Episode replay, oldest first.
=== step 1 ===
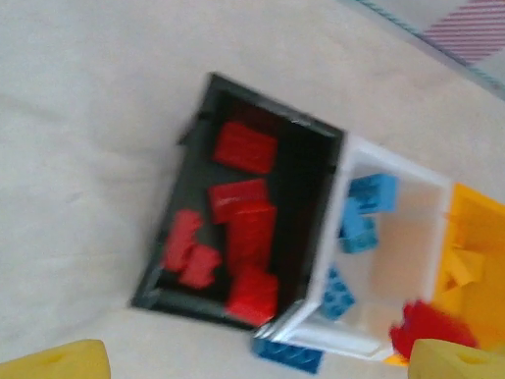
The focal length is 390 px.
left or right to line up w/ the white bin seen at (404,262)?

right

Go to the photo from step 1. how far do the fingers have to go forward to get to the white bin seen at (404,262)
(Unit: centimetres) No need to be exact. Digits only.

24

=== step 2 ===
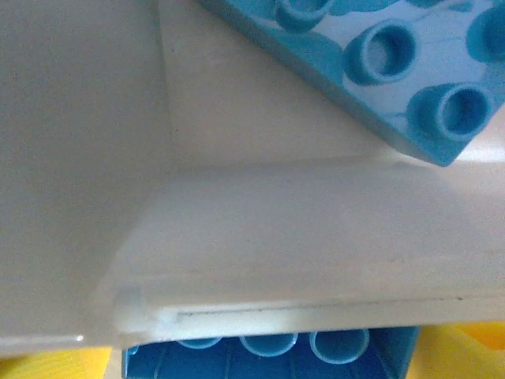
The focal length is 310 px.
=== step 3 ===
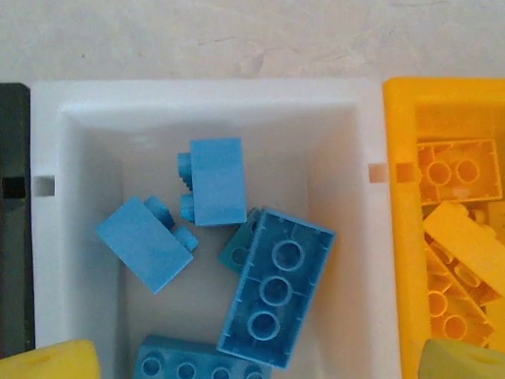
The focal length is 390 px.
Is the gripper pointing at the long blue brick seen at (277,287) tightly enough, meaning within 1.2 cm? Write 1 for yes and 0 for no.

0

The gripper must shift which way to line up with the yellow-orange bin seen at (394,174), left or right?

right

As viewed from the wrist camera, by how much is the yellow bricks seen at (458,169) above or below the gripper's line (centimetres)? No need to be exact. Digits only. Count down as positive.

-1

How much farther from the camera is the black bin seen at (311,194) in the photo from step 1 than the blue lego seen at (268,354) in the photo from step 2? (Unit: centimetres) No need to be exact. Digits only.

26

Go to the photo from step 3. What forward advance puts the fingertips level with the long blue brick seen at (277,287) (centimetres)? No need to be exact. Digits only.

6

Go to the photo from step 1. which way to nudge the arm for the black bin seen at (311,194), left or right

right

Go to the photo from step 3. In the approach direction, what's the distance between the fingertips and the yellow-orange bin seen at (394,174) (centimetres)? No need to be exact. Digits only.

6

